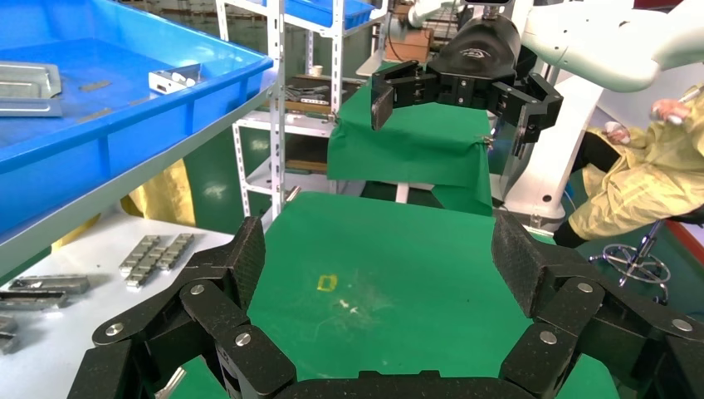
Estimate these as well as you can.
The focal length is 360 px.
the spot at pixel <23, 373> camera distance: 470 millimetres
farther of the spot at pixel <242, 58> and the spot at pixel <131, 278>: The spot at pixel <131, 278>
the spot at pixel <47, 369> vs the spot at pixel <533, 113> nearer: The spot at pixel <533, 113>
